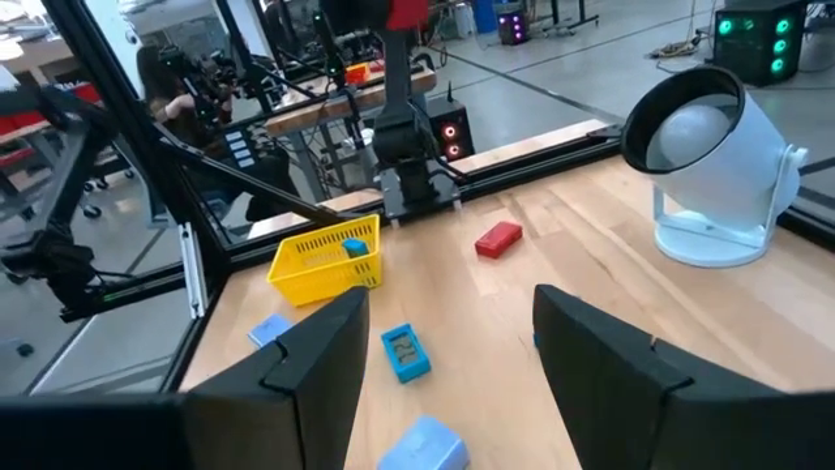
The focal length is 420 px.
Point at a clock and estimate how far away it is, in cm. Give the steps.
Pixel: (405, 350)
Opposite edges: (390, 360), (420, 345)
Apparent size = sqrt((420 - 390)**2 + (360 - 345)**2) = 34 px
Physical size ~ 3.4 cm
Depth = focal length * physical size / apparent size = 420 * 3.4 / 34 = 42.0 cm
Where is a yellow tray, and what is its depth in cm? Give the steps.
Pixel: (315, 272)
Opposite edges: (268, 277), (378, 249)
Apparent size = sqrt((378 - 268)**2 + (277 - 249)**2) = 114 px
Physical size ~ 15.7 cm
Depth = focal length * physical size / apparent size = 420 * 15.7 / 114 = 57.8 cm
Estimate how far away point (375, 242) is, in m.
0.61
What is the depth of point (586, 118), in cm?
307.1
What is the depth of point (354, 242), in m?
0.59
